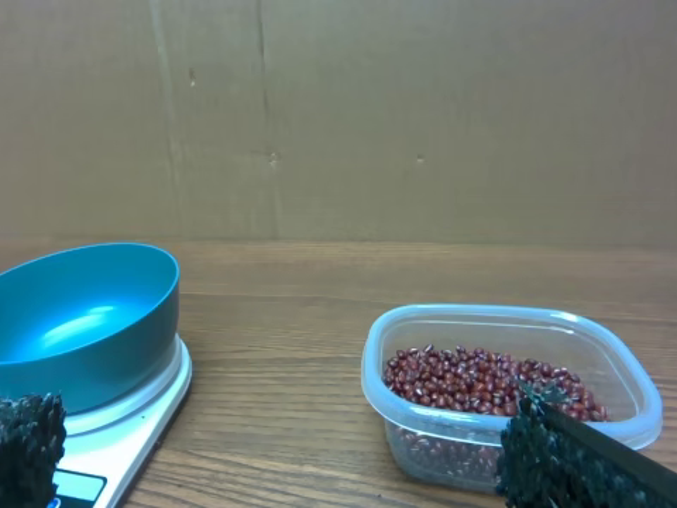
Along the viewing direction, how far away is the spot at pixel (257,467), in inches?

12.0 inches

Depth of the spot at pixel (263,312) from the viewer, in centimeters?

48.2 centimeters

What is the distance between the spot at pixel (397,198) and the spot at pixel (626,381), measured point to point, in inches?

14.6 inches

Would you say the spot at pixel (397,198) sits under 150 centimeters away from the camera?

yes

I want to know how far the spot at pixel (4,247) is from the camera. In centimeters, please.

66.4 centimeters

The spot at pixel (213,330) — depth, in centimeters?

45.0 centimeters

